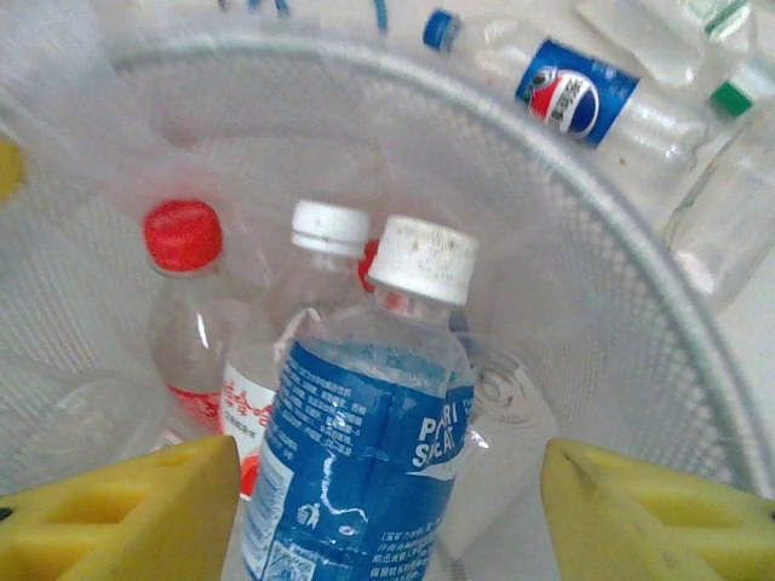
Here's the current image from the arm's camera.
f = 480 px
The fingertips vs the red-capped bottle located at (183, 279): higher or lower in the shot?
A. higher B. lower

B

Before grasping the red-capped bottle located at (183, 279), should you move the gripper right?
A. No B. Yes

A

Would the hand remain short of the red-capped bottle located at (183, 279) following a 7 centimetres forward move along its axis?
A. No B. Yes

B

